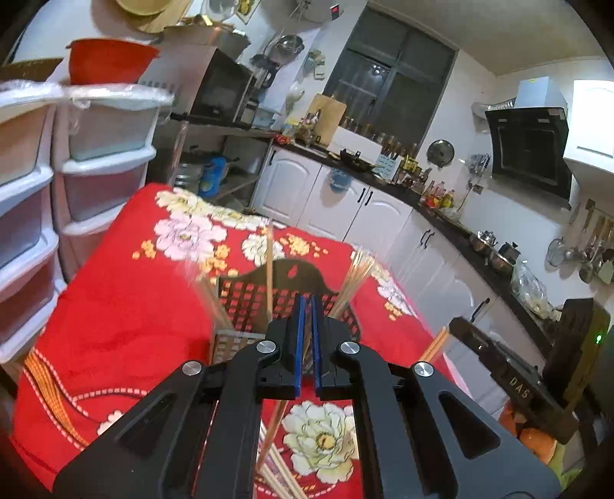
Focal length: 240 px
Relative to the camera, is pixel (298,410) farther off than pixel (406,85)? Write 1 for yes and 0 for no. 0
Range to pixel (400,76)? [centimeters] 187.9
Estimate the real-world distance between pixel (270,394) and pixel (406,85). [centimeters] 273.6
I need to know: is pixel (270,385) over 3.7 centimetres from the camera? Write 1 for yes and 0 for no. 1
